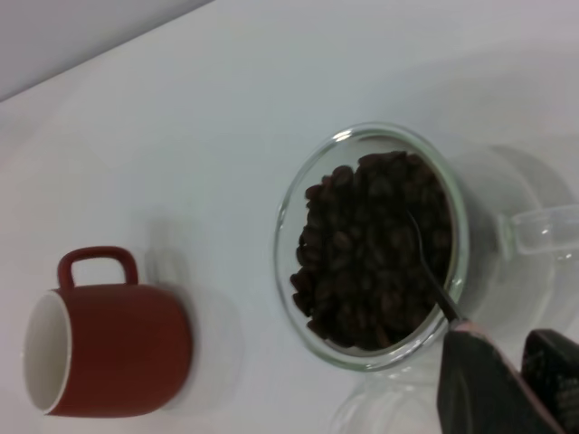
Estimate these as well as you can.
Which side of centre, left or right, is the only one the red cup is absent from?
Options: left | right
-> right
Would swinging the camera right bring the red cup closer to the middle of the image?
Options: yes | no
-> no
